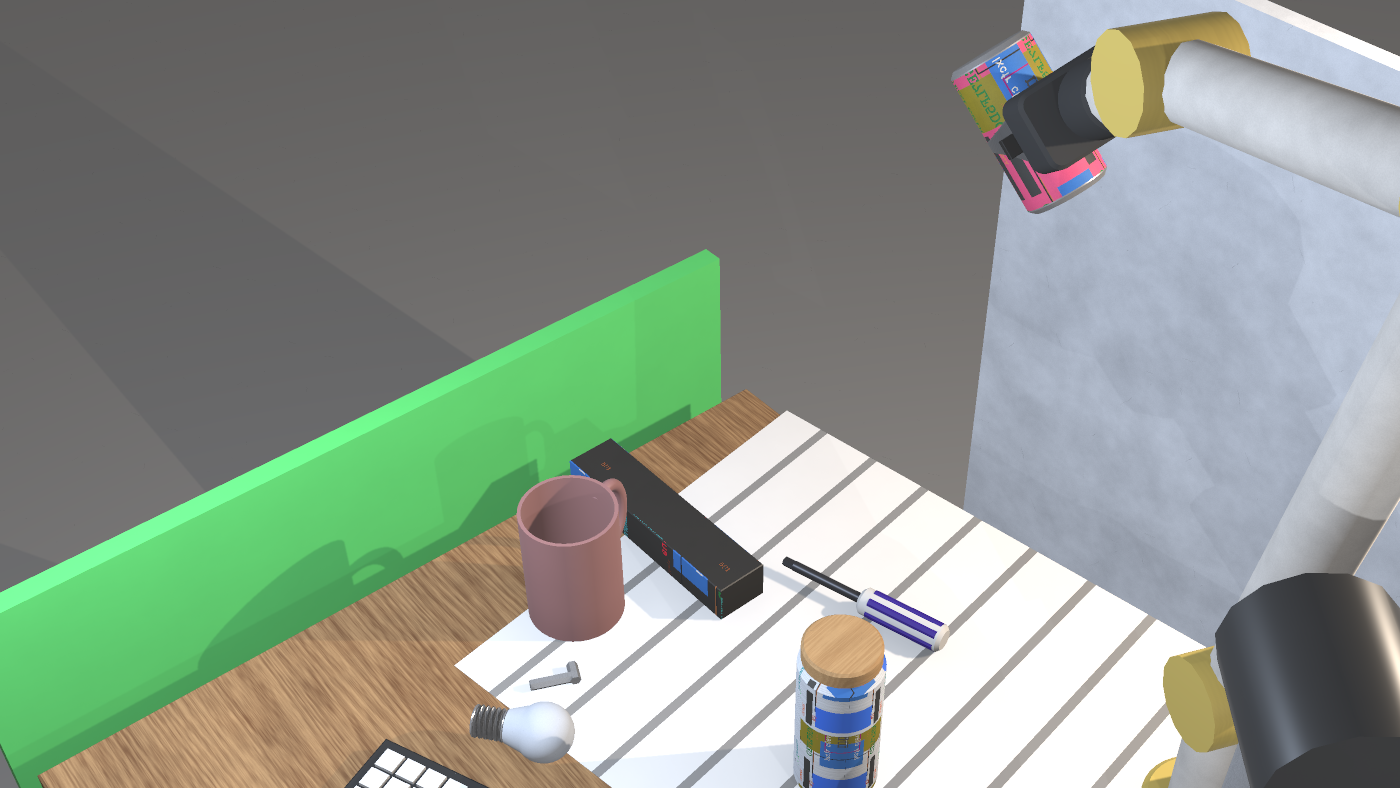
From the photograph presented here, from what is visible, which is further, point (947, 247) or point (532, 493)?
point (947, 247)

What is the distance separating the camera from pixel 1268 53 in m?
1.375

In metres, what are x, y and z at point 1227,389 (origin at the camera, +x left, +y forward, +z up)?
(-0.501, 1.575, 0.004)

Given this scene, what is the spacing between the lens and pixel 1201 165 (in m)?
1.483

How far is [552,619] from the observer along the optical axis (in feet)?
4.354

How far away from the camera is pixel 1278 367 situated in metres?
1.513

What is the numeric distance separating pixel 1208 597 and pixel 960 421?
933 mm

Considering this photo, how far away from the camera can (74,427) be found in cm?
265.7

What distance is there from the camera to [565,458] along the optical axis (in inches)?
60.61

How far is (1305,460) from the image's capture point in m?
1.535

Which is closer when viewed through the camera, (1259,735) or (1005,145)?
(1259,735)

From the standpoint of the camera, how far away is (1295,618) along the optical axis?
29.66 inches

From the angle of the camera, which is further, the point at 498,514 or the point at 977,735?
the point at 498,514

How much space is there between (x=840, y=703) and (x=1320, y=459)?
0.379 meters

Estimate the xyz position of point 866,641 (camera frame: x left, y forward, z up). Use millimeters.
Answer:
(-115, 1142, -170)

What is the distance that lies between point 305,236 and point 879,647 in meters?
2.145

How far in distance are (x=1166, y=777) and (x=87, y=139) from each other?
276.0 centimetres
